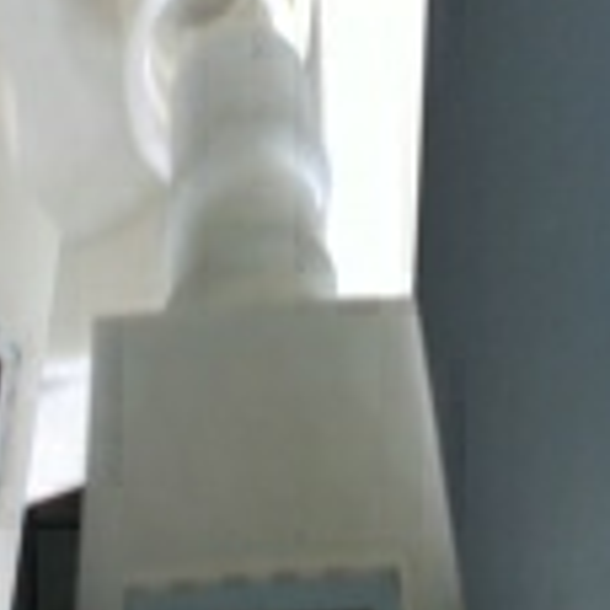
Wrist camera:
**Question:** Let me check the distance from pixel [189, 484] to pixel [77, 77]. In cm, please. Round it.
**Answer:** About 10 centimeters.

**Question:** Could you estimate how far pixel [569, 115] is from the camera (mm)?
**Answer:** About 221 millimeters.

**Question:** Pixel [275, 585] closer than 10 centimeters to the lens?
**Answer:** Yes.

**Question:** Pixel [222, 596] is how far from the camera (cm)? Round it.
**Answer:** About 7 centimeters.

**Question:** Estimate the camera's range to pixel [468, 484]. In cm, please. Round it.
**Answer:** About 28 centimeters.

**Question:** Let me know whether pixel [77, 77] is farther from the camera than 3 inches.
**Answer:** Yes.

